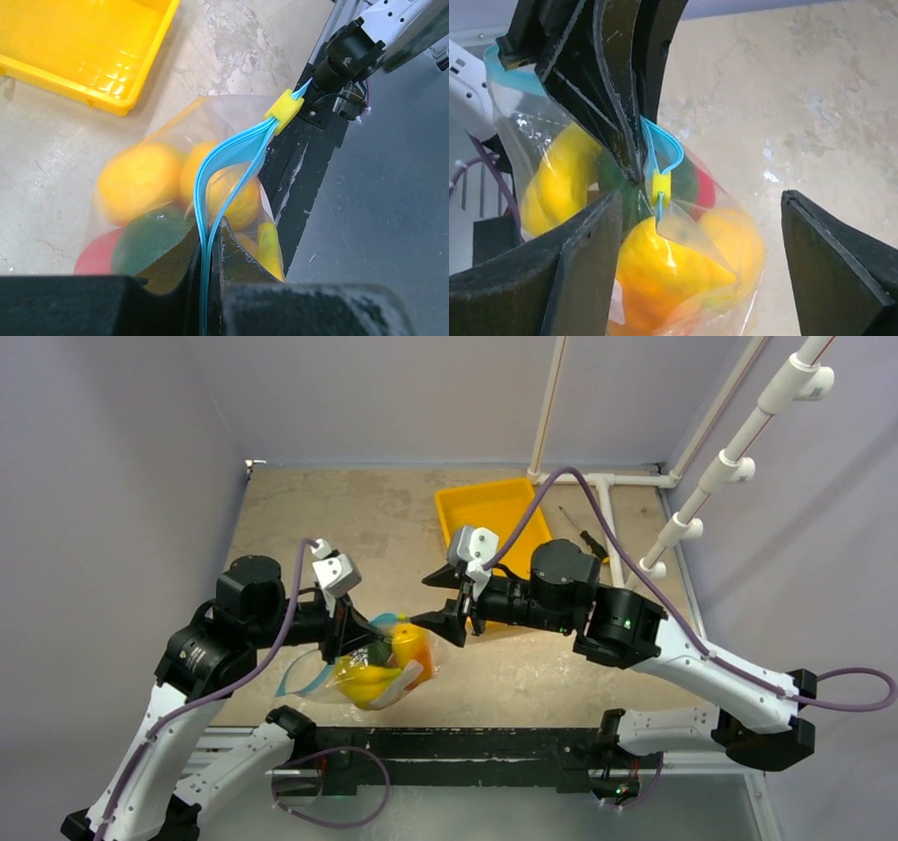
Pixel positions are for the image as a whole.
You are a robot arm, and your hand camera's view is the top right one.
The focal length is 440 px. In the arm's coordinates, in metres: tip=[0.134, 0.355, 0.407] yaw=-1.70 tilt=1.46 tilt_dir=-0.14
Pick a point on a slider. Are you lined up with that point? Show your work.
Slider: pixel (659, 187)
Going straight down, the gripper lands at: (688, 294)
Offset right in the picture ≈ -0.017 m
Offset up in the picture ≈ 0.030 m
Picture right, in the arm's axes = (cos(yaw), sin(yaw)) = (cos(-1.70), sin(-1.70)) = (-0.129, -0.992)
Picture up, in the arm's axes = (-sin(yaw), cos(yaw)) = (0.992, -0.129)
Move = offset right × picture right + offset up × picture up = -0.017 × (-0.129, -0.992) + 0.030 × (0.992, -0.129) = (0.032, 0.013) m
Target = tip + move = (0.134, 0.355) + (0.032, 0.013) = (0.166, 0.368) m
Length of the move = √(0.032² + 0.013²) = 0.035 m
Lined up (within 0.02 m)? 0.035 ≥ 0.02, so no
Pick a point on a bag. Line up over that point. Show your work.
Bag: pixel (685, 255)
Going straight down, the gripper lands at: (688, 294)
Offset right in the picture ≈ -0.002 m
Offset up in the picture ≈ 0.019 m
Picture right, in the arm's axes = (cos(yaw), sin(yaw)) = (cos(-1.70), sin(-1.70)) = (-0.129, -0.992)
Picture up, in the arm's axes = (-sin(yaw), cos(yaw)) = (0.992, -0.129)
Move = offset right × picture right + offset up × picture up = -0.002 × (-0.129, -0.992) + 0.019 × (0.992, -0.129) = (0.019, 0.000) m
Target = tip + move = (0.134, 0.355) + (0.019, 0.000) = (0.153, 0.355) m
Length of the move = √(0.019² + 0.000²) = 0.019 m
Lined up to begin with (within 0.02 m)? 0.019 < 0.02, so yes
